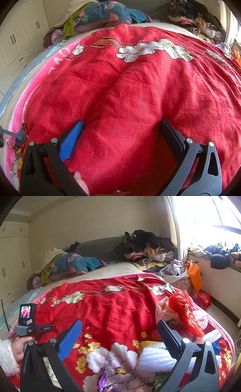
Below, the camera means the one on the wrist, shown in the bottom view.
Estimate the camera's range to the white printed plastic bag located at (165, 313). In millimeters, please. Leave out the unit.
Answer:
213
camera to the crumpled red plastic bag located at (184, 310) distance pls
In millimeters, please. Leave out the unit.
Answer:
175
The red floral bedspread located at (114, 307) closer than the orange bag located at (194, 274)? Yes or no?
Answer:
yes
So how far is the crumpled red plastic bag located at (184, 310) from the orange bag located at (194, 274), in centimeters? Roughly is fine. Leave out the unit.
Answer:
126
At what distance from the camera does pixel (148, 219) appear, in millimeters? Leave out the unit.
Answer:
1810
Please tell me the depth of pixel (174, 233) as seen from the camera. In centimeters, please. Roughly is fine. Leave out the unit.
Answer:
123
